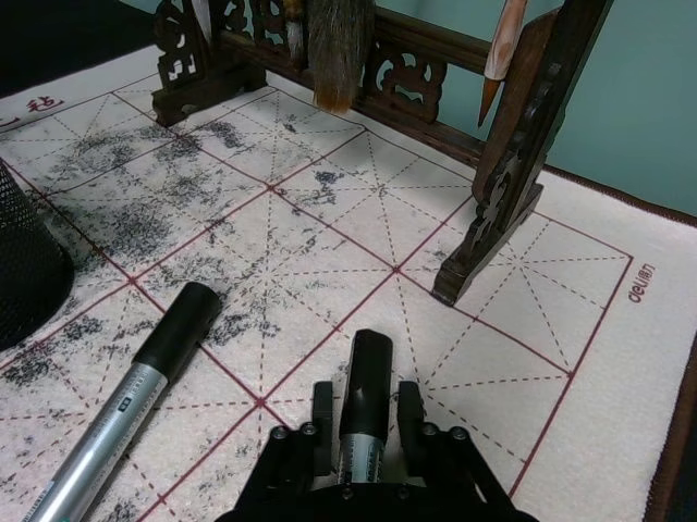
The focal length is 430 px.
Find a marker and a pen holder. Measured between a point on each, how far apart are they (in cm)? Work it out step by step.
Marker: at (166, 352), depth ~ 18.6 cm
Pen holder: at (35, 263), depth ~ 20.1 cm
Offset in the image plane ~ 7.9 cm
Depth offset = 20.1 - 18.6 = 1.5 cm
Distance = sqrt(offset in the image plane**2 + depth offset**2) = sqrt(7.9**2 + 1.5**2) = 8.0 cm
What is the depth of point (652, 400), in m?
0.191
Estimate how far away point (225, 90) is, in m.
0.353
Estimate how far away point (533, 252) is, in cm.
25.2
